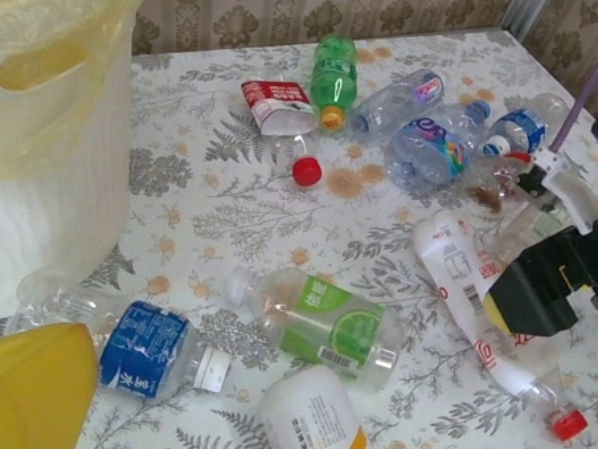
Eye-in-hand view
If the image's left-right axis were kept as is, which side of the blue label at column 143, row 346 would the green label at column 334, row 326 be on: left or right? Format: JSON
=> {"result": "right"}
If I drag the blue label at column 143, row 346 straight away from the green label at column 334, row 326, which way does it move in the image, right or left? Format: JSON
=> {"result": "left"}
